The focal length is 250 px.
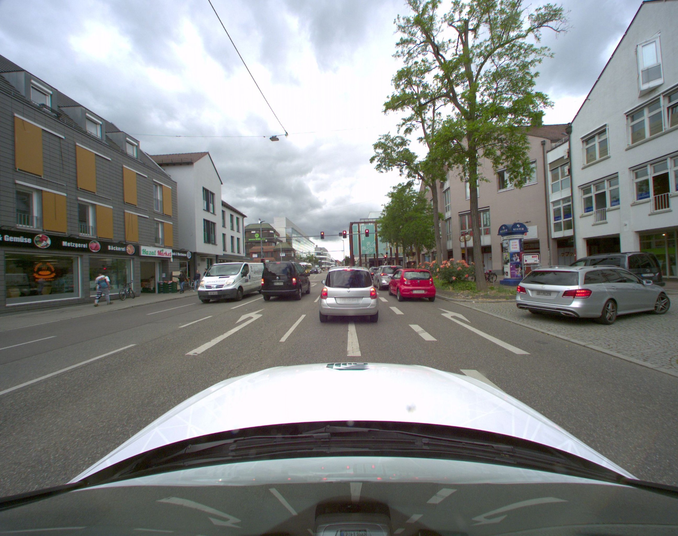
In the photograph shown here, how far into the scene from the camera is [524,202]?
79.7 feet

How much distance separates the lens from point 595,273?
670 cm

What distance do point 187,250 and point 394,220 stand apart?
19413mm

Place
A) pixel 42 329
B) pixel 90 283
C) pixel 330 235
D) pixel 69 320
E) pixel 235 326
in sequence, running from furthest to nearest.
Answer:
pixel 330 235 > pixel 90 283 > pixel 69 320 > pixel 42 329 > pixel 235 326

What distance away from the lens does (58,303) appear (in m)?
12.0

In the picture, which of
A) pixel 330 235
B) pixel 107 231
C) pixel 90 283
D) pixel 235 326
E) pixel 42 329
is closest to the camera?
pixel 235 326

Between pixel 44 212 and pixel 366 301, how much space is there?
50.8ft

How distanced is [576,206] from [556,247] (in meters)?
4.86

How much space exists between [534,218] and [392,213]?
1353 cm

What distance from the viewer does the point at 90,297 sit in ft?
44.9

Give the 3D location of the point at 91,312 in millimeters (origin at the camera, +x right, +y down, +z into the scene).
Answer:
(-10938, 1958, 10994)

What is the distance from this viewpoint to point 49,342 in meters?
5.81

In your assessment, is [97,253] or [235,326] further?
[97,253]

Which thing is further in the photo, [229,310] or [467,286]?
[467,286]

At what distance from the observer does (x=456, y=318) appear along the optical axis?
747cm

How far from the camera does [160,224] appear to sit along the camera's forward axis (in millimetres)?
19202

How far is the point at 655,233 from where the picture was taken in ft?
54.1

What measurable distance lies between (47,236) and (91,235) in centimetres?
228

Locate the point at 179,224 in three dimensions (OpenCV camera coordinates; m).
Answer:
(-15.24, -3.78, 23.47)

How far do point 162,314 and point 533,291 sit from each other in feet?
38.9

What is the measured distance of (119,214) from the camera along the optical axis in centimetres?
1552

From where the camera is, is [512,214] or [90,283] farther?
[512,214]

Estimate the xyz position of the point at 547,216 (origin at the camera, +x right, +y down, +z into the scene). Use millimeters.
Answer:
(18491, -4460, 23005)
